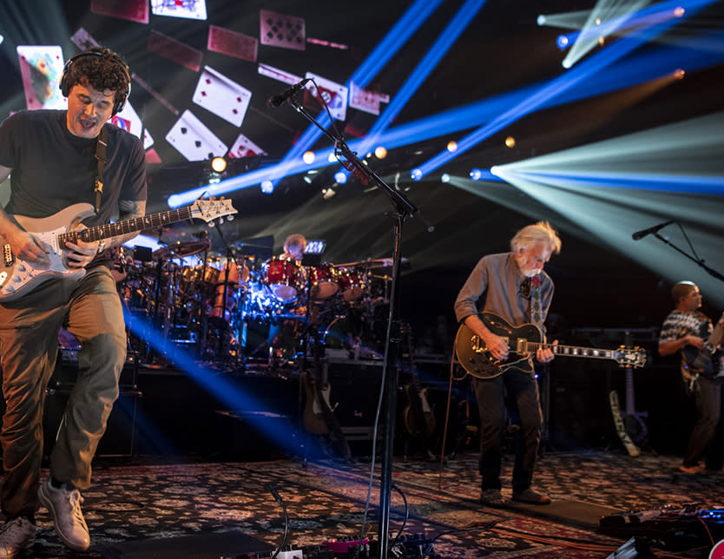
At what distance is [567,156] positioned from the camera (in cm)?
1088

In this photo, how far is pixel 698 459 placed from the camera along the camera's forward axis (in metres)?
7.15

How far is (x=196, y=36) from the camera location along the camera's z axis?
974 cm

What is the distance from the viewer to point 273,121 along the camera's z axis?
35.6 feet

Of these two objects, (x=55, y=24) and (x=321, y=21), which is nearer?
(x=55, y=24)

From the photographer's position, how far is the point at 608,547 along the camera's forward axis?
11.5ft

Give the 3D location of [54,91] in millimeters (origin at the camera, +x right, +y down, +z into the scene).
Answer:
(-4140, -2528, 8583)

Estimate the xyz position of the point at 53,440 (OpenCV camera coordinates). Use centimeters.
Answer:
(-252, 131, 523)

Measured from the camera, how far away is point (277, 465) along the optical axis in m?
6.13

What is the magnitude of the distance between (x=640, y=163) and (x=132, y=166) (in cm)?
982

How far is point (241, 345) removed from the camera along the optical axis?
28.5ft

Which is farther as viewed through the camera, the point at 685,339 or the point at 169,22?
the point at 169,22

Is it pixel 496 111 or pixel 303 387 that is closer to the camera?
pixel 303 387

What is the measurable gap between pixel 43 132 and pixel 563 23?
10009 mm

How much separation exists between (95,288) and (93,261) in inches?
5.7

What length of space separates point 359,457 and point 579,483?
7.54 ft

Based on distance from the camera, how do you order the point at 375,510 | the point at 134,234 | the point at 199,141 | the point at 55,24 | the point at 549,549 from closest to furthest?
the point at 134,234
the point at 549,549
the point at 375,510
the point at 55,24
the point at 199,141

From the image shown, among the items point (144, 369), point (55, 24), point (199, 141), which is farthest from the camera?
point (199, 141)

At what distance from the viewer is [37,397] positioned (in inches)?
107

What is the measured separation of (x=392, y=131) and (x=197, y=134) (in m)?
3.40

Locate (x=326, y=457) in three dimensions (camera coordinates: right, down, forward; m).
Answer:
(-0.37, 1.87, 6.80)

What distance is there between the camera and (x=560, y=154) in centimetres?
1079

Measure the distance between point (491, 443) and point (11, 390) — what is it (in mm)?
3153
